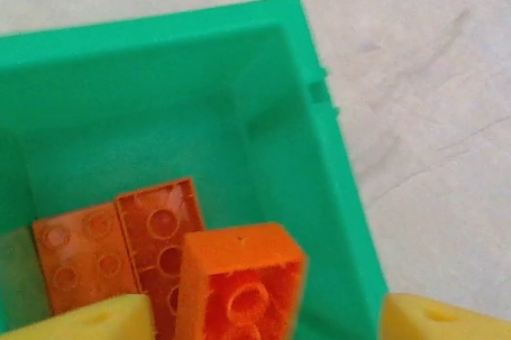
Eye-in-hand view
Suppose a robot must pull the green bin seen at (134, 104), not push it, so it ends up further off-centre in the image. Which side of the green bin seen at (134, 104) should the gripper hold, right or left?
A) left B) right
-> A)
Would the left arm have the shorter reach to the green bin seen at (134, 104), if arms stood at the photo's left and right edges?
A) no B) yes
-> B)
